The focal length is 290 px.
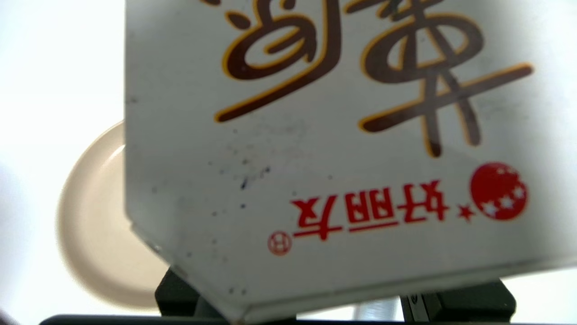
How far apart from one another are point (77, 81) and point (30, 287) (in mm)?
253

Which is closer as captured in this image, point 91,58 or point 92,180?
point 92,180

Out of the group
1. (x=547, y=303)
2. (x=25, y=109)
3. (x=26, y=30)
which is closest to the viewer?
(x=547, y=303)

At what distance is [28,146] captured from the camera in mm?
356

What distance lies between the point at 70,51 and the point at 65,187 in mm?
209

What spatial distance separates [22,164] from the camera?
0.35 meters

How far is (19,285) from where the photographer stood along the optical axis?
30.6 centimetres

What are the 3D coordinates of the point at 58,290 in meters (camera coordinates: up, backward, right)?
(-0.129, -0.305, -0.243)

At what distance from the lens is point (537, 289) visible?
309 mm

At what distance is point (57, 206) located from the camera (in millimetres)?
315

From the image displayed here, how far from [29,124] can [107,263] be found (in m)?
0.21

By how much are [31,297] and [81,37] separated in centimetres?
33.7

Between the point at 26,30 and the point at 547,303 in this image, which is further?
the point at 26,30

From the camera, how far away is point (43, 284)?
1.005 ft

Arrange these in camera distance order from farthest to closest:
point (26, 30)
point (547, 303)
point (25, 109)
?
point (26, 30) > point (25, 109) > point (547, 303)

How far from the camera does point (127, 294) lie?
297mm

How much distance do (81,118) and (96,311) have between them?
0.23 metres

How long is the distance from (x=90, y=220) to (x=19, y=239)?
0.251 ft

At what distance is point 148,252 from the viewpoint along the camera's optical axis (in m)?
0.32

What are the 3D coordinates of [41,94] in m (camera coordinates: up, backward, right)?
(0.094, -0.381, -0.326)

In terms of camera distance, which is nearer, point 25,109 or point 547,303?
point 547,303

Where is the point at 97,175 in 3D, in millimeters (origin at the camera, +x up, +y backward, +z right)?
(-11, -343, -227)

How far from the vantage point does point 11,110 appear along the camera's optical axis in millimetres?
372
